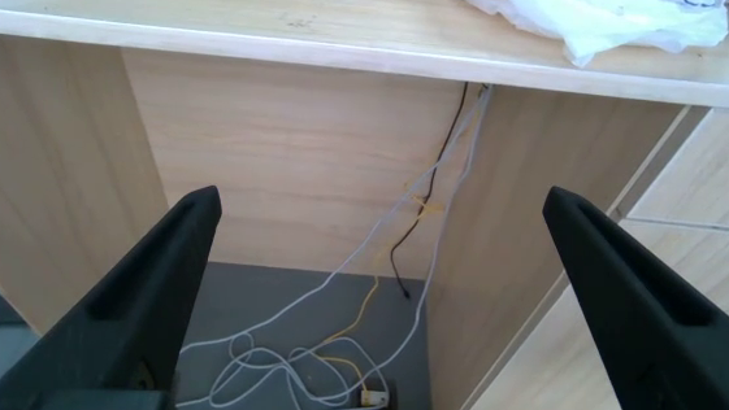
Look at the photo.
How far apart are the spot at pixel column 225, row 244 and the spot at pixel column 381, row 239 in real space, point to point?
470 millimeters.
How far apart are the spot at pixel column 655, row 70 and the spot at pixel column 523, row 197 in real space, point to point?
397 millimeters.
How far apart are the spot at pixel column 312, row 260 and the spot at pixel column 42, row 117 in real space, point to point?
803 millimeters.
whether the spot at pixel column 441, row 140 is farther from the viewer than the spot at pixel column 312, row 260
No.
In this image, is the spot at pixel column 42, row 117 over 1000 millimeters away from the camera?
No.
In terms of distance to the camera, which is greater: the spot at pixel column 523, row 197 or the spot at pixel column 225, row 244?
The spot at pixel column 225, row 244.
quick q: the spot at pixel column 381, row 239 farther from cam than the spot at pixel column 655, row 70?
Yes.
